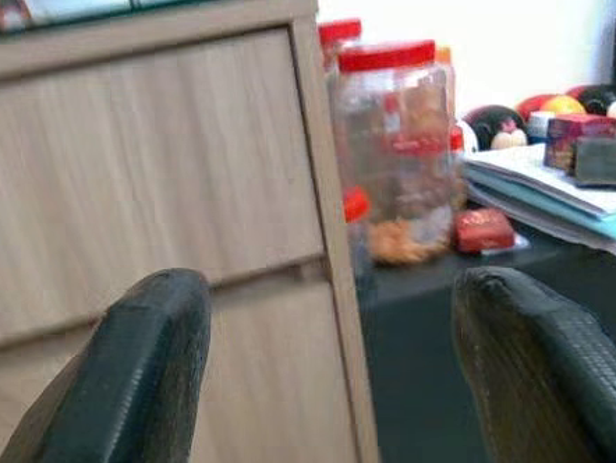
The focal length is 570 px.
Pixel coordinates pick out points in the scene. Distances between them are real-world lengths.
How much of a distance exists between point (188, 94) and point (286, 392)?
0.766ft

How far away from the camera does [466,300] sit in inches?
3.80

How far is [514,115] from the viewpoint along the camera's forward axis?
3.319 ft

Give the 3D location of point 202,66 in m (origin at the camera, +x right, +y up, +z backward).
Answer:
(-0.063, 0.098, -0.336)

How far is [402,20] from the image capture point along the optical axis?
961 mm

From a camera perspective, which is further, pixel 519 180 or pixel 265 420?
pixel 519 180

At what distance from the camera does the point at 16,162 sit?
323 mm

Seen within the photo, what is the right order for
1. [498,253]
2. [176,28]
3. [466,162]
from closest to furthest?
[176,28] → [498,253] → [466,162]

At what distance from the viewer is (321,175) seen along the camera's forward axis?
382 millimetres

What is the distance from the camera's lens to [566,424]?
0.208 feet

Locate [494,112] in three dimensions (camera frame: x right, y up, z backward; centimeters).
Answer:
(32.9, 21.1, -101.4)

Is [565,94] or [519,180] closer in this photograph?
[519,180]

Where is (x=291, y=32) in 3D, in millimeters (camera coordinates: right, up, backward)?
(-10, 122, -349)

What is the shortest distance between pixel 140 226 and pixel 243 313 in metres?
0.096

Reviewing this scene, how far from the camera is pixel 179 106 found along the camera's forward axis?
339 millimetres

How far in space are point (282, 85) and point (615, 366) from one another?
1.030 feet

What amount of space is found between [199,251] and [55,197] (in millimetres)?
95

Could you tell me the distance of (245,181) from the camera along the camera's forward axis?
0.367 m

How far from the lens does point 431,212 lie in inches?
29.62

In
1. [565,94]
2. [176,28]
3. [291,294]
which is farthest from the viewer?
[565,94]

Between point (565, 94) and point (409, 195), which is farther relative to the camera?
point (565, 94)

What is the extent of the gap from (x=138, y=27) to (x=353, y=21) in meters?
0.547

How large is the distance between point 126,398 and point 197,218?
1.015 feet
